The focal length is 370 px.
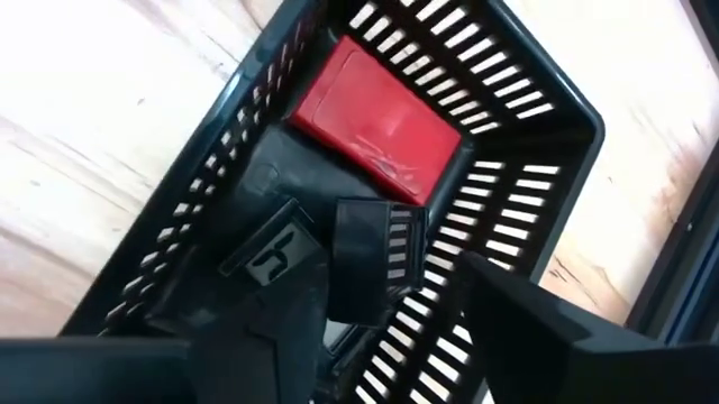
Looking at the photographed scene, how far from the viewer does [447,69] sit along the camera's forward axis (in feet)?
0.445

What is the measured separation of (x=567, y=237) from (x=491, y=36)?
13.7 cm

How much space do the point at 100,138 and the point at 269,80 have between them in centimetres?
6.3

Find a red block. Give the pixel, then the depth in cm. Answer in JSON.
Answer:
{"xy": [376, 107], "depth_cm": 13.5}

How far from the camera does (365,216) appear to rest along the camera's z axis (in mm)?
107

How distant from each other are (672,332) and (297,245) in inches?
9.70

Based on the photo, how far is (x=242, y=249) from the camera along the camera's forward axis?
0.430 ft

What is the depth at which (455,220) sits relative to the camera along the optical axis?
0.514 feet

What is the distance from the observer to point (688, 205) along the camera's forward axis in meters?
0.250

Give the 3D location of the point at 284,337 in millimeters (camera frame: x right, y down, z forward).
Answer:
(-13, 23, 64)

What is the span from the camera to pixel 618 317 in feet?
0.748

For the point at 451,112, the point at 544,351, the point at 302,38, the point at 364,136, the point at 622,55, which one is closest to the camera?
the point at 544,351

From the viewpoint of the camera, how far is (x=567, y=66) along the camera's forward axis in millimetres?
199

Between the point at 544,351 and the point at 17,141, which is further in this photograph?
the point at 17,141

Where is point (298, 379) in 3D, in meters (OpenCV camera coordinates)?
(-0.013, 0.036, 0.074)

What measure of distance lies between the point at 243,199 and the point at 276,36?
0.210 ft

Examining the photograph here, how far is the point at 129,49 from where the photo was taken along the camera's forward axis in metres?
0.119

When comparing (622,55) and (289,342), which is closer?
(289,342)
